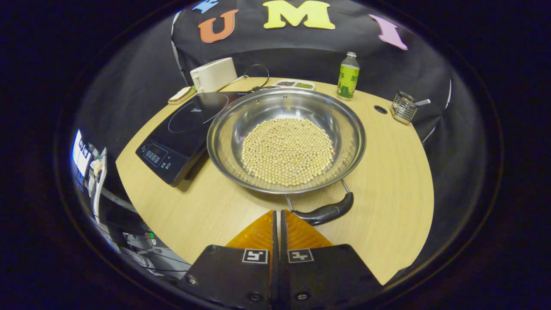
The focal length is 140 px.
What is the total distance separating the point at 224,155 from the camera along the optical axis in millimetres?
231

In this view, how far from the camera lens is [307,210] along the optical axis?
20.3 cm

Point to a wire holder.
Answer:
(403, 109)

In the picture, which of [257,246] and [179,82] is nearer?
[257,246]

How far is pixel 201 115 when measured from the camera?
0.316 meters

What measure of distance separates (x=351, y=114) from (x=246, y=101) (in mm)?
234

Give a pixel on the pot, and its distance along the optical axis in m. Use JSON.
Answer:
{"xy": [224, 129], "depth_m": 0.257}

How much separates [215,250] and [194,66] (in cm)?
112.5

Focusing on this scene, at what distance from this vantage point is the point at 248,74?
61.4cm

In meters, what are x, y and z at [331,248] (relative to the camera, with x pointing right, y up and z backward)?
(0.035, -0.065, -0.065)

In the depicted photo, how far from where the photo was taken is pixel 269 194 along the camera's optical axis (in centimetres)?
23.1

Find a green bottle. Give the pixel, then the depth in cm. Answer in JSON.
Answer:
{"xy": [348, 77], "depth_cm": 32.0}

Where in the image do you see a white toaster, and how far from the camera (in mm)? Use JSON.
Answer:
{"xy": [214, 74], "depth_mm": 451}

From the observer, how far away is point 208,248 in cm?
6.2

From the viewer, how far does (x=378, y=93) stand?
49.7 centimetres

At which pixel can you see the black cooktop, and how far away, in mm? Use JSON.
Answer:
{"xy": [181, 129], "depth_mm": 284}

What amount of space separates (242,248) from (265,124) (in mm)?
287

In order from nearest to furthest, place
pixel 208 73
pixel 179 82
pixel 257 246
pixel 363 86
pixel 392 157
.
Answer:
pixel 257 246 → pixel 392 157 → pixel 208 73 → pixel 363 86 → pixel 179 82

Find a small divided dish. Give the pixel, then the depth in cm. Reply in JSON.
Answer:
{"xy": [295, 84], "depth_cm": 46.7}

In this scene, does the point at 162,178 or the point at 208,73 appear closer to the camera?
the point at 162,178

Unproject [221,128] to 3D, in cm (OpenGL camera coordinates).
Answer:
(-10.9, 6.8, -25.3)

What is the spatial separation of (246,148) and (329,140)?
173 mm

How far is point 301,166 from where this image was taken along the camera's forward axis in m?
0.244
